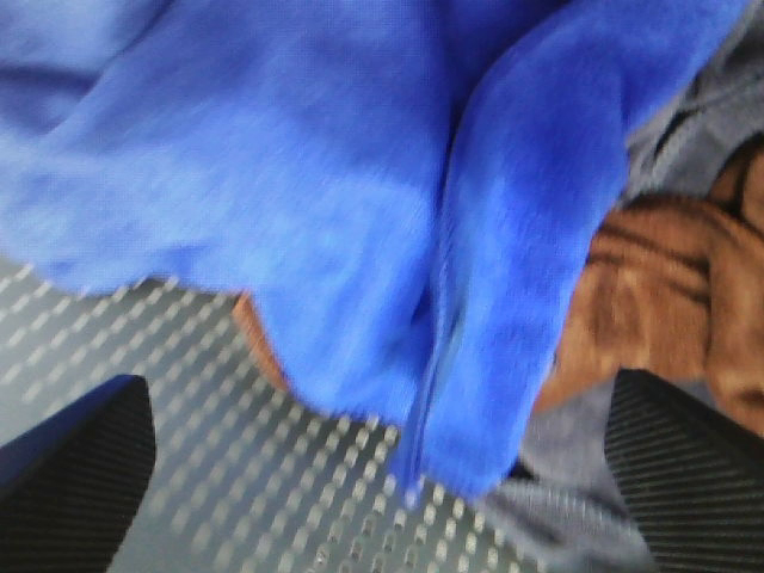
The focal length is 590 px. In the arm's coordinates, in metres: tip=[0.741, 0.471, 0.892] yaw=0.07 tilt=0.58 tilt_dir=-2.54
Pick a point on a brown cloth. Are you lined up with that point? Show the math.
Brown cloth: at (669, 287)
Going straight down, the gripper lands at: (516, 217)
Gap right in the picture ≈ 0.049 m
Gap up in the picture ≈ -0.022 m
Picture right, in the arm's axes = (cos(yaw), sin(yaw)) = (cos(0.07), sin(0.07)) = (0.998, 0.070)
Picture up, in the arm's axes = (-sin(yaw), cos(yaw)) = (-0.070, 0.998)
Move = gap right × picture right + gap up × picture up = 0.049 × (0.998, 0.070) + (-0.022) × (-0.070, 0.998) = (0.050, -0.019) m
Goal = tip + move = (0.741, 0.471) + (0.050, -0.019) = (0.791, 0.452) m
Distance to move = √(0.050² + (-0.019)²) = 0.053 m
Lined up (within 0.02 m)? 0.053 ≥ 0.02, so no
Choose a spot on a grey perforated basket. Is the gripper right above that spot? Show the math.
Grey perforated basket: at (216, 407)
Going straight down, the gripper lands at: (516, 217)
Gap right in the picture ≈ -0.098 m
Gap up in the picture ≈ -0.103 m
Picture right, in the arm's axes = (cos(yaw), sin(yaw)) = (cos(0.07), sin(0.07)) = (0.998, 0.070)
Picture up, in the arm's axes = (-sin(yaw), cos(yaw)) = (-0.070, 0.998)
Move = gap right × picture right + gap up × picture up = -0.098 × (0.998, 0.070) + (-0.103) × (-0.070, 0.998) = (-0.091, -0.110) m
Goal = tip + move = (0.741, 0.471) + (-0.091, -0.110) = (0.650, 0.361) m
Distance to move = √((-0.091)² + (-0.110)²) = 0.143 m
Lined up (within 0.02 m)? 0.143 ≥ 0.02, so no
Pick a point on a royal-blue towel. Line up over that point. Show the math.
Royal-blue towel: at (358, 204)
Going straight down, the gripper lands at: (516, 217)
Gap right in the picture ≈ -0.042 m
Gap up in the picture ≈ 0.004 m
Picture right, in the arm's axes = (cos(yaw), sin(yaw)) = (cos(0.07), sin(0.07)) = (0.998, 0.070)
Picture up, in the arm's axes = (-sin(yaw), cos(yaw)) = (-0.070, 0.998)
Move = gap right × picture right + gap up × picture up = -0.042 × (0.998, 0.070) + 0.004 × (-0.070, 0.998) = (-0.042, 0.001) m
Goal = tip + move = (0.741, 0.471) + (-0.042, 0.001) = (0.699, 0.472) m
Distance to move = √((-0.042)² + 0.001²) = 0.042 m
Lined up before the move (within 0.02 m)? 0.042 ≥ 0.02, so no
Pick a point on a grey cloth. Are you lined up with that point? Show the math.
Grey cloth: at (561, 513)
Going straight down, the gripper lands at: (516, 217)
Gap right in the picture ≈ 0.042 m
Gap up in the picture ≈ -0.114 m
Picture right, in the arm's axes = (cos(yaw), sin(yaw)) = (cos(0.07), sin(0.07)) = (0.998, 0.070)
Picture up, in the arm's axes = (-sin(yaw), cos(yaw)) = (-0.070, 0.998)
Move = gap right × picture right + gap up × picture up = 0.042 × (0.998, 0.070) + (-0.114) × (-0.070, 0.998) = (0.050, -0.111) m
Goal = tip + move = (0.741, 0.471) + (0.050, -0.111) = (0.791, 0.360) m
Distance to move = √(0.050² + (-0.111)²) = 0.122 m
Lined up (within 0.02 m)? 0.122 ≥ 0.02, so no
